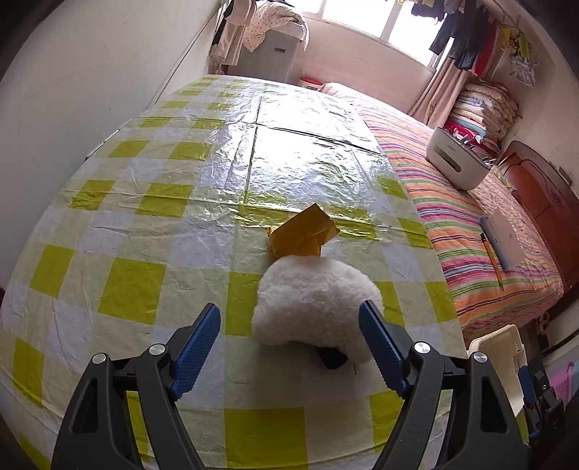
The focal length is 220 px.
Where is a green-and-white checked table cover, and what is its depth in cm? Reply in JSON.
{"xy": [145, 203], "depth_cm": 20.4}
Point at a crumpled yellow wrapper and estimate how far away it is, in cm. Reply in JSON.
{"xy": [304, 235], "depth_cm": 16.7}
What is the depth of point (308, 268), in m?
0.149
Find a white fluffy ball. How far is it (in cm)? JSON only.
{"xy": [315, 304], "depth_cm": 13.3}
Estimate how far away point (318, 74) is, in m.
1.890
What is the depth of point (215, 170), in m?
0.263
